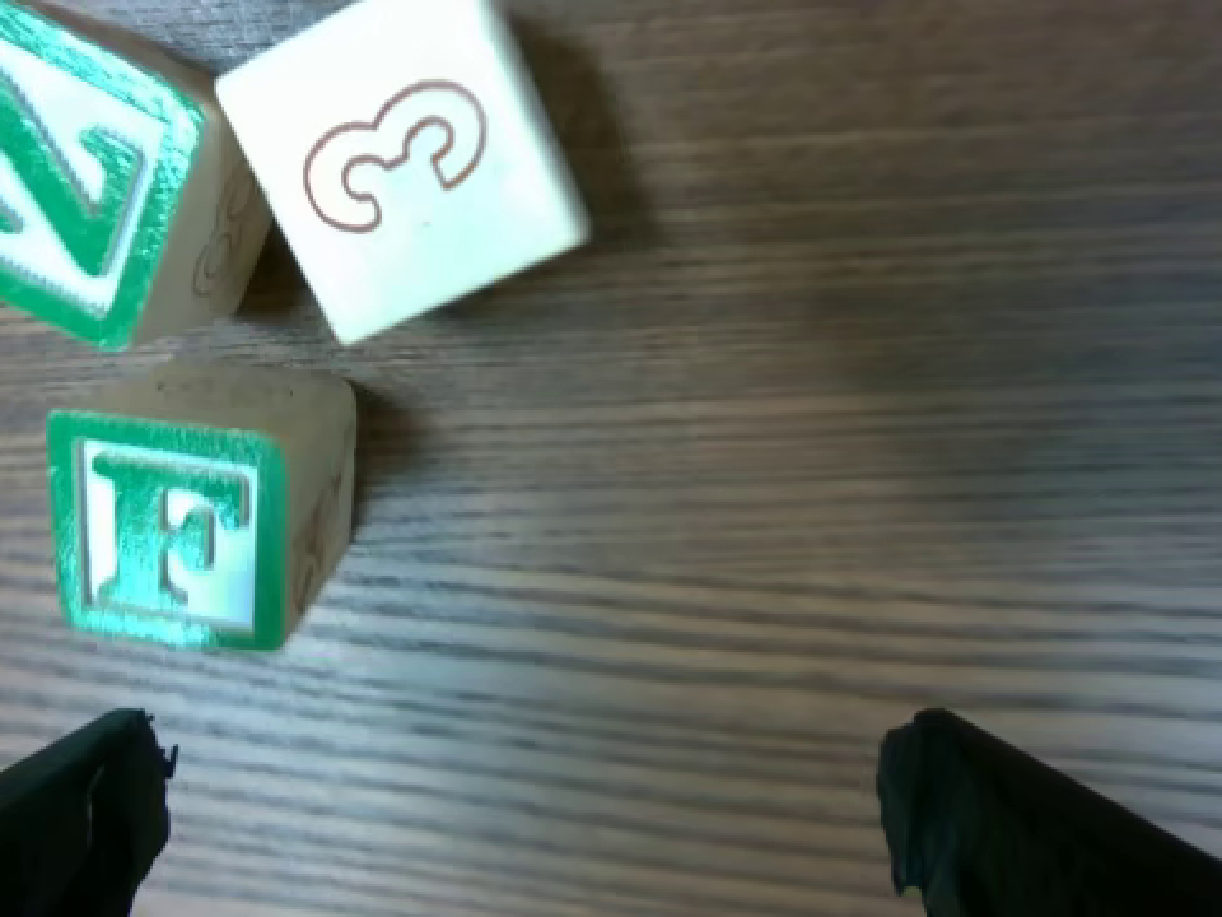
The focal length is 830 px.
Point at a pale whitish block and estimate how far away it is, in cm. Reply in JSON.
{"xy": [385, 110], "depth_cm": 8.3}
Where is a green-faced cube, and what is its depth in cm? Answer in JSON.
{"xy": [72, 194], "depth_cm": 8.7}
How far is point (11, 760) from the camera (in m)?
0.153
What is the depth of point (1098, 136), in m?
0.105
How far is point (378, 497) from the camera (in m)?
0.129
